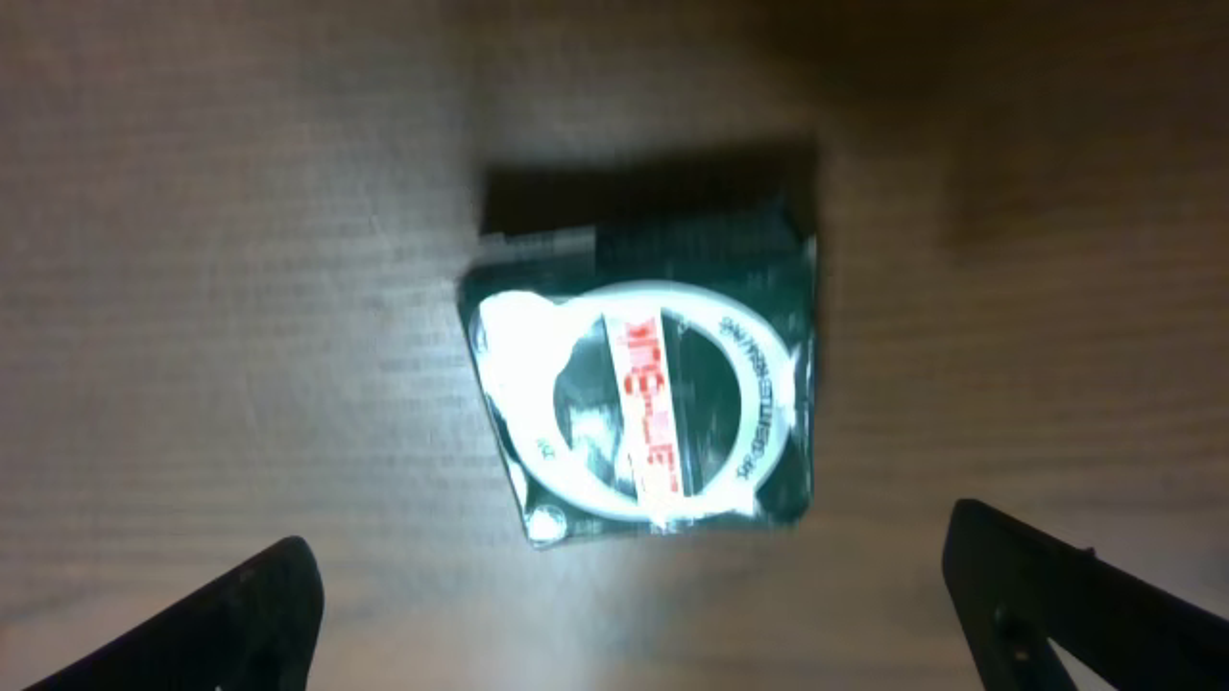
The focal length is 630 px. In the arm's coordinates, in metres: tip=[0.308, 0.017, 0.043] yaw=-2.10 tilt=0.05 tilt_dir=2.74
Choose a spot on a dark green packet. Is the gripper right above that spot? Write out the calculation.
Dark green packet: at (625, 317)
Where the gripper would land: (608, 448)
Offset right in the picture: about 0.003 m
Offset up in the picture: about 0.029 m
Picture right, in the arm's axes = (cos(yaw), sin(yaw)) = (cos(-2.10), sin(-2.10)) = (-0.505, -0.863)
Picture up, in the arm's axes = (-sin(yaw), cos(yaw)) = (0.863, -0.505)
Move = offset right * picture right + offset up * picture up = 0.003 * (-0.505, -0.863) + 0.029 * (0.863, -0.505) = (0.024, -0.017) m
Goal = tip + move = (0.308, 0.017) + (0.024, -0.017) = (0.332, 0.000) m
Length of the move = sqrt(0.024^2 + (-0.017)^2) = 0.029 m
Lined up (within 0.02 m)? 0.029 >= 0.02, so no
